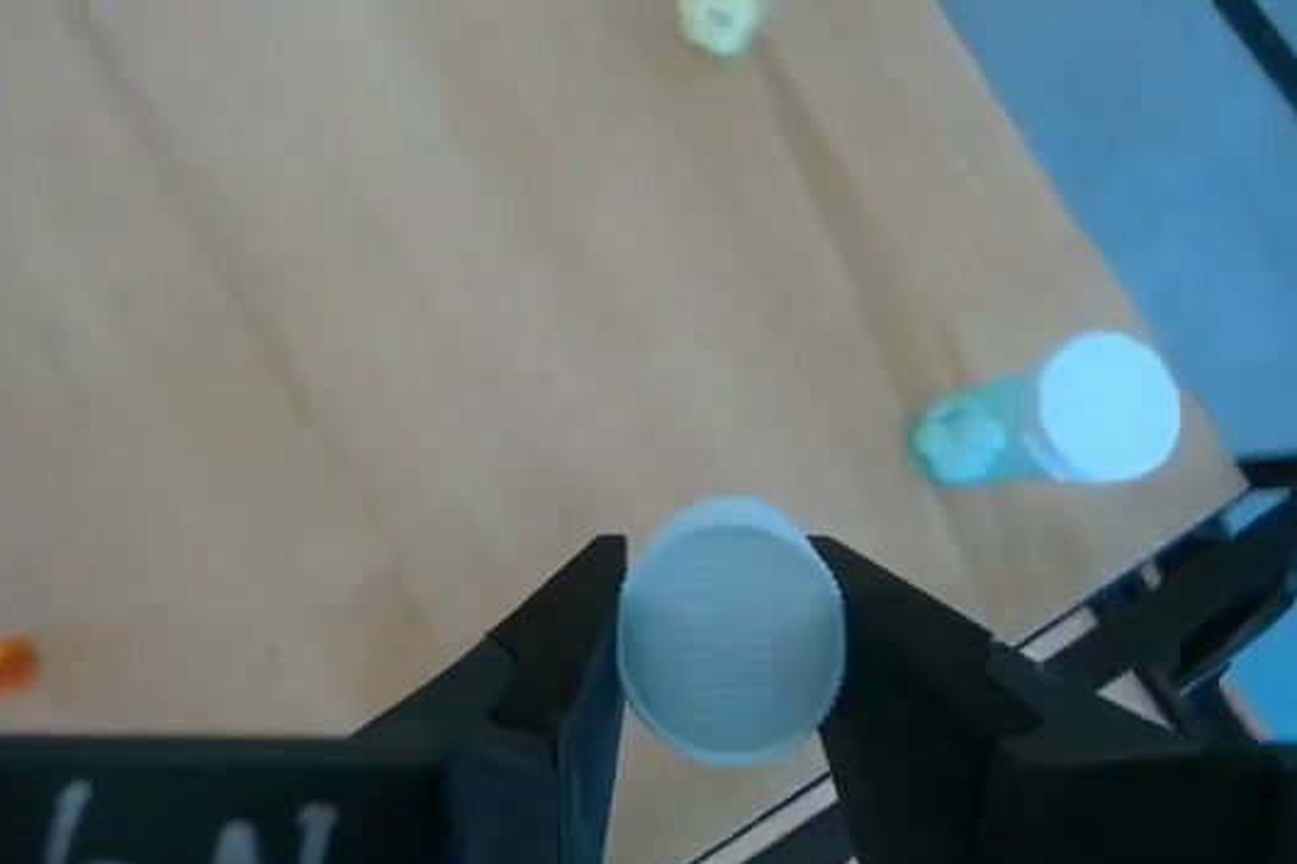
| width across the round white cap at (x=1108, y=388) | 25 millimeters |
| depth reading for the round white cap at (x=1108, y=388) | 138 millimeters |
